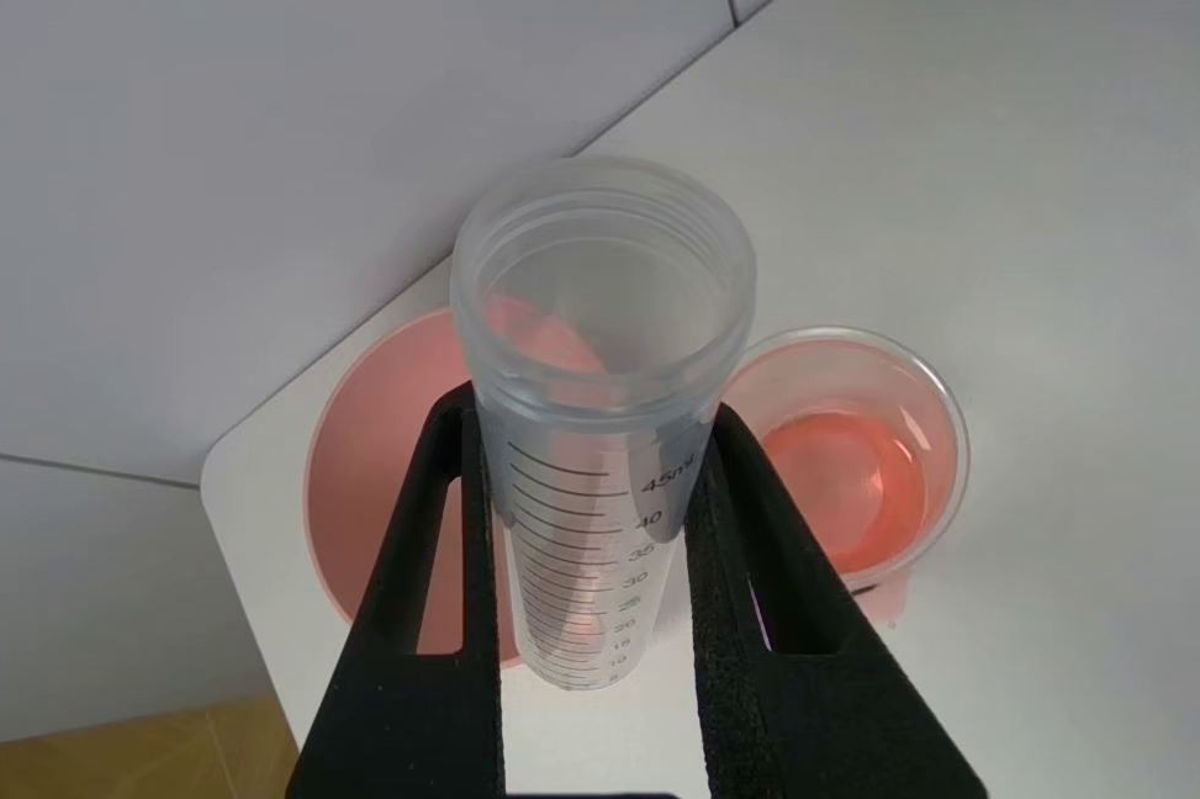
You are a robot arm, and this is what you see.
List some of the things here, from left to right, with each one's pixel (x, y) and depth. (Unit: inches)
1. pink plate: [363, 445], 14.4 in
2. clear plastic cup: [865, 437], 13.1 in

